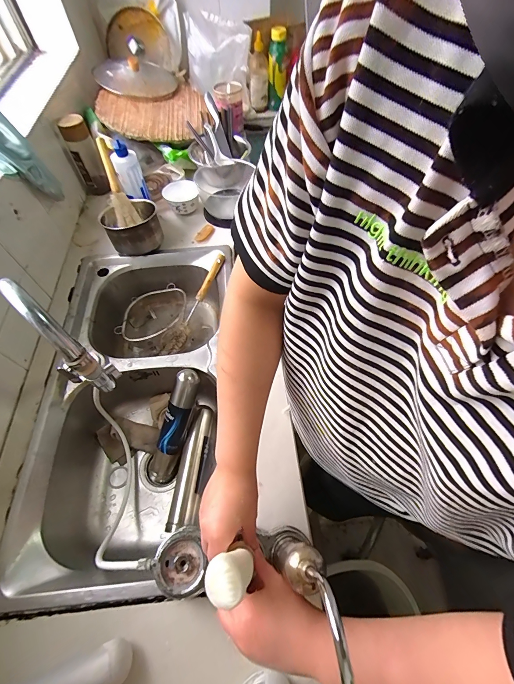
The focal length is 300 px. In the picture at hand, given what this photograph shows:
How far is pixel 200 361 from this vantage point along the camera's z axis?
0.669 meters

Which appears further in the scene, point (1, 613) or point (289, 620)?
point (1, 613)

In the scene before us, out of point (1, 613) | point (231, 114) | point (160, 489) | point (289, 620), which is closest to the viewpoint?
point (289, 620)

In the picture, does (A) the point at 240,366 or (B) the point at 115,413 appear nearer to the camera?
(A) the point at 240,366

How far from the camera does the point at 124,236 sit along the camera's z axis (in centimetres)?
74.7

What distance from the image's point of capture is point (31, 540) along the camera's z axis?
0.483m

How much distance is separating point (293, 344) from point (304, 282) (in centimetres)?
9.6

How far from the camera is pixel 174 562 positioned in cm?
42.0

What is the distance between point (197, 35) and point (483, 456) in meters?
1.458

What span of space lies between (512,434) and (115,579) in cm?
54.9

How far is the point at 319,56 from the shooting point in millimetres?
173

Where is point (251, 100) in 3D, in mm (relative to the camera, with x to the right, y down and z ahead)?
(-20, -951, 1183)

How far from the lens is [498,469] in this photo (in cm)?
19.0

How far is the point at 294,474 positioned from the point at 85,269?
0.733m

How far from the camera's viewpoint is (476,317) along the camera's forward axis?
154 mm

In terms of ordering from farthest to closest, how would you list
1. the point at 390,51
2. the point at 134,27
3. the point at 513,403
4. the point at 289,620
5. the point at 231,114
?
1. the point at 134,27
2. the point at 231,114
3. the point at 289,620
4. the point at 513,403
5. the point at 390,51

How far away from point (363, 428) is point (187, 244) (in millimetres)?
727

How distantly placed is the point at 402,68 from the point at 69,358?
1.381 feet

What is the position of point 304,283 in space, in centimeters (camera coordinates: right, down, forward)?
(4.1, -5.0, 26.0)

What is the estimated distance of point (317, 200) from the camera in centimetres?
20.7

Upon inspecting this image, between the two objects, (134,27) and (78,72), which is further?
(134,27)

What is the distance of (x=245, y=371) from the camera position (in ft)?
1.140

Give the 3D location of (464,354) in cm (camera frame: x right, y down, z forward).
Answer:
(12.4, 0.7, 18.0)
